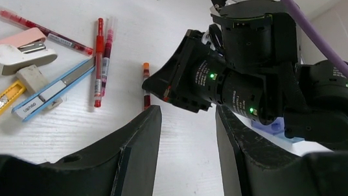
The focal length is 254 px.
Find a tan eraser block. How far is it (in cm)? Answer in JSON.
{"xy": [32, 77], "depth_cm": 28.2}
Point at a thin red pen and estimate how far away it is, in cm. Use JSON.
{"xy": [43, 29], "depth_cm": 32.3}
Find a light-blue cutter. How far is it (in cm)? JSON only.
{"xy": [53, 91], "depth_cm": 28.1}
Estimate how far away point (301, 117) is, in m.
0.216
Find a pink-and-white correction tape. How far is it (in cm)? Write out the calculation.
Location: (21, 50)
Edges: (15, 35), (26, 66)
Apparent size = sqrt((26 - 15)**2 + (66 - 35)**2) = 33 px
Real size ~ 3.7 cm
Depth = focal length * real size / apparent size = 254 * 3.7 / 33 = 28.5 cm
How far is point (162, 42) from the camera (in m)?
0.462
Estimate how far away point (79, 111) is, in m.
0.315
